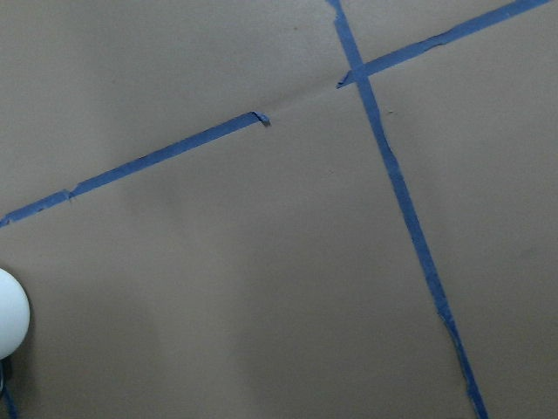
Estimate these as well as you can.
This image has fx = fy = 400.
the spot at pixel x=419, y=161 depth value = 31 centimeters
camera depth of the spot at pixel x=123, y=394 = 35 centimeters
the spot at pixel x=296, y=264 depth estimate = 32 centimeters
